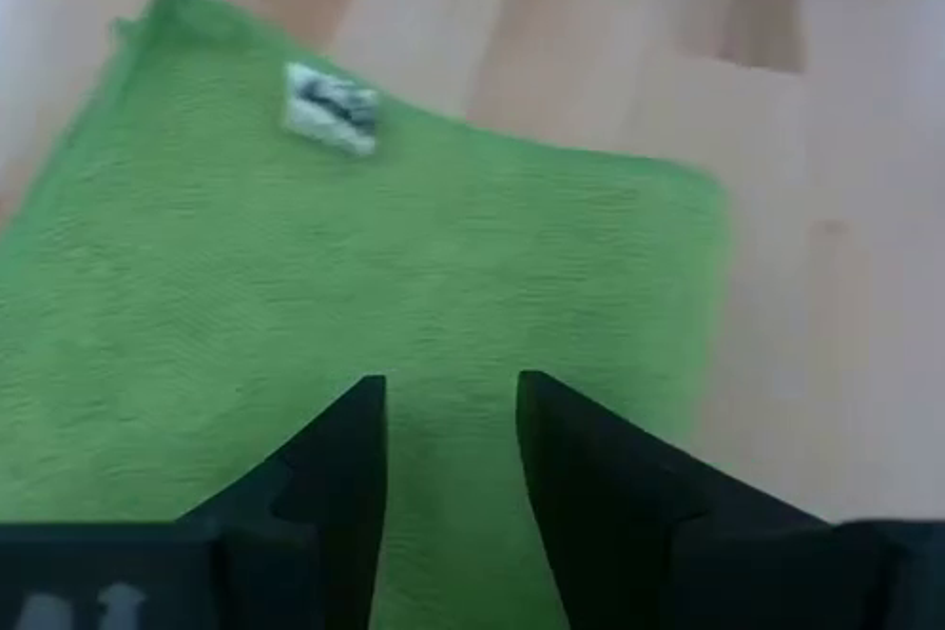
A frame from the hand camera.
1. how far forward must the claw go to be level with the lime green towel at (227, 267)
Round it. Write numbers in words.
Four centimetres.
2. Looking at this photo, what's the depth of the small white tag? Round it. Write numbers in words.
Sixteen centimetres.
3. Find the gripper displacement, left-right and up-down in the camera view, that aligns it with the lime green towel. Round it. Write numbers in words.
Five centimetres left / one centimetre up.
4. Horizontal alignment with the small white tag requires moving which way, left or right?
Left.
